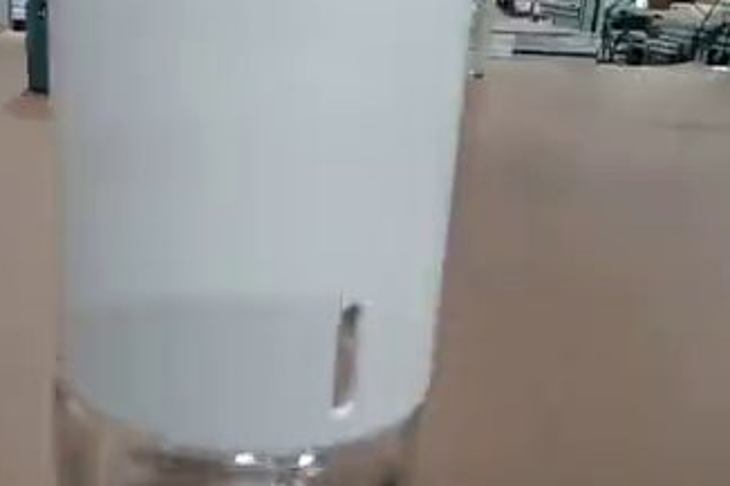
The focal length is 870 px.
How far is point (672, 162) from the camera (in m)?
0.656
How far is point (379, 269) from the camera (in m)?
0.116
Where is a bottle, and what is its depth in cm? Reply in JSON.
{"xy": [258, 92], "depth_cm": 10.5}
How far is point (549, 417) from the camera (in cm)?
27.0
